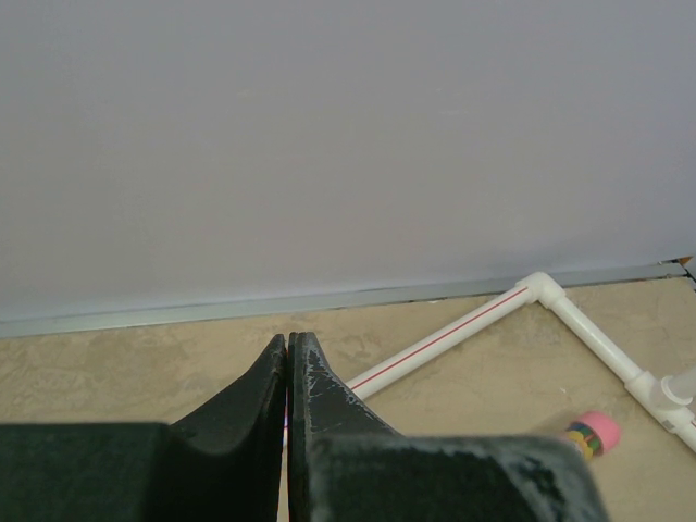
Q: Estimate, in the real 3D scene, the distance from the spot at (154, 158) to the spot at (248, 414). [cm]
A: ~37.7 centimeters
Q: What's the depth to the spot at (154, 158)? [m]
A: ~0.404 meters
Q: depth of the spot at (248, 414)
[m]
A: ~0.080 meters
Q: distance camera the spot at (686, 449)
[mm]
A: ~544 millimeters
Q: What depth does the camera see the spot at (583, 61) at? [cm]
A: ~42.7 centimeters
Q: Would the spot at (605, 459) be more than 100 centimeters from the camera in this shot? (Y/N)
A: N
